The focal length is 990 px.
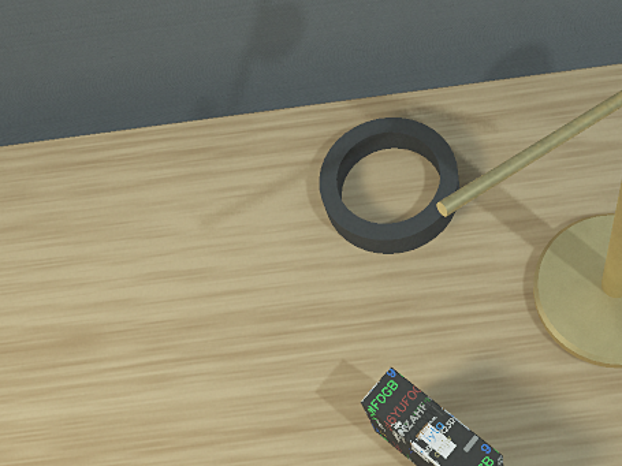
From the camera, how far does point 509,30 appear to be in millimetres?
1184

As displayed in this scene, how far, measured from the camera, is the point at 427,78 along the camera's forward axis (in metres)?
1.267

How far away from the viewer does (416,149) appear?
0.748 m

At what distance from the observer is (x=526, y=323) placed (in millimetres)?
678

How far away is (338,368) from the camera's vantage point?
0.690 metres

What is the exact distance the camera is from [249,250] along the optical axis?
2.437ft

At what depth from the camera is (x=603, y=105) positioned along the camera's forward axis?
0.421 metres
